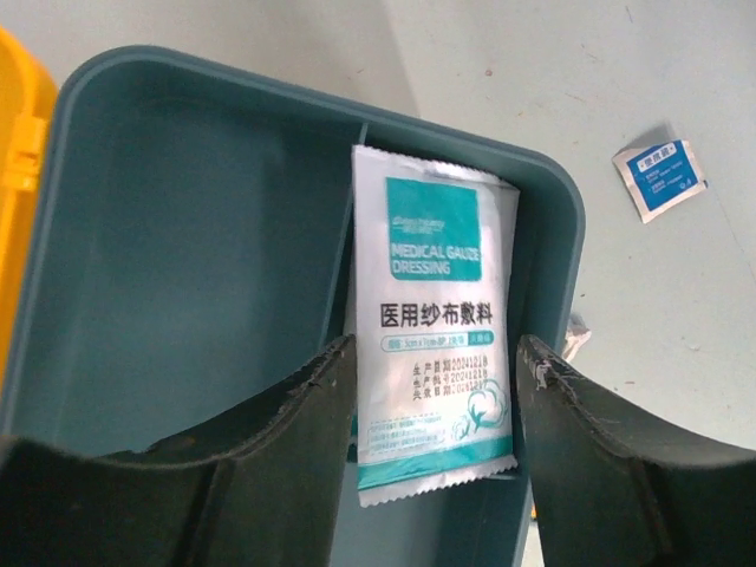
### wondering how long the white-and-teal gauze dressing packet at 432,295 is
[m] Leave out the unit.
0.10

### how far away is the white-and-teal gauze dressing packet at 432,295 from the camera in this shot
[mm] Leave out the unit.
163

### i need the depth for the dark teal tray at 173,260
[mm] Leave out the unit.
160

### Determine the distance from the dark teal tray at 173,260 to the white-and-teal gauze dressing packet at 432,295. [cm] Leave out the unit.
8

